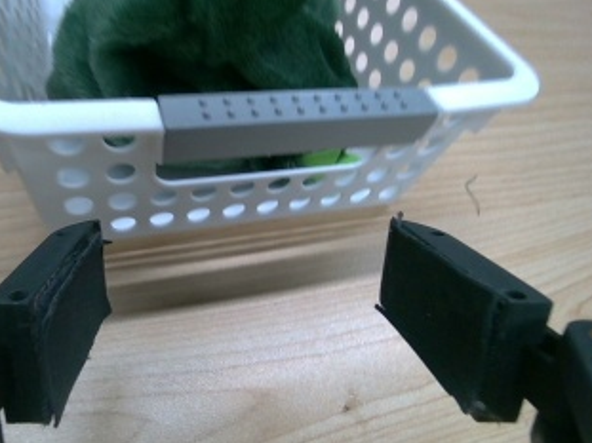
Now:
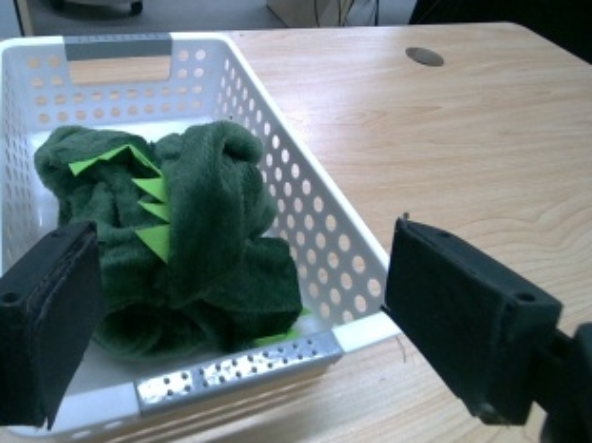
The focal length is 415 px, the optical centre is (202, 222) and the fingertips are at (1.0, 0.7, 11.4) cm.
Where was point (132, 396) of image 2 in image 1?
[154, 112]
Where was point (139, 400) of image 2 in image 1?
[164, 118]
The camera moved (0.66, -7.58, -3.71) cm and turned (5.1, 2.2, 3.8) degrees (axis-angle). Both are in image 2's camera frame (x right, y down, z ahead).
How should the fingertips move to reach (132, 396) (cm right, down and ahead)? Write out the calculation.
Same point in image 1: (154, 112)
Lens distortion: small
Corrected for the turn = (154, 112) rotated by (-5.1, -2.2, -3.8) degrees = (133, 154)
Disparity in y = 154 - 396 = -242 px
Pixels from centre = 154 - 222 = -68 px
Depth = (focal length × move down - pixels from centre × move ahead) / disparity = (415 × (-7.58) - (-68) × (-3.71)) / (-242) = (-3145.7 - 252.28) / (-242) = -3397.98 / (-242) = 14.0 cm
Right of the camera = (x - centre x) × depth / focal length = (132 - 202) × 14.0 / 415 = -2.4 cm
Down from the camera = (y - centre y) × depth / focal length = (396 - 222) × 14.0 / 415 = 5.9 cm
From the fingertips = (right, down, depth) - fingertips = (-2.4, 5.9, 14.0) - (1.0, 0.7, 11.4) = (-3.4, 5.2, 2.6) cm
Between the fingers? no
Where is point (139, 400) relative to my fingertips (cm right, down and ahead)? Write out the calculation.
Same point in image 1: (164, 118)
Lens distortion: small
Corrected for the turn = (164, 118) rotated by (-5.1, -2.2, -3.8) degrees = (143, 159)
Disparity in y = 159 - 400 = -241 px
Pixels from centre = 159 - 222 = -63 px
Depth = (focal length × move down - pixels from centre × move ahead) / disparity = (415 × (-7.58) - (-63) × (-3.71)) / (-241) = (-3145.7 - 233.73) / (-241) = -3379.43 / (-241) = 14.0 cm
Right of the camera = (x - centre x) × depth / focal length = (139 - 202) × 14.0 / 415 = -2.1 cm
Down from the camera = (y - centre y) × depth / focal length = (400 - 222) × 14.0 / 415 = 6.0 cm
From the fingertips = (right, down, depth) - fingertips = (-2.1, 6.0, 14.0) - (1.0, 0.7, 11.4) = (-3.1, 5.3, 2.6) cm
Between the fingers? no
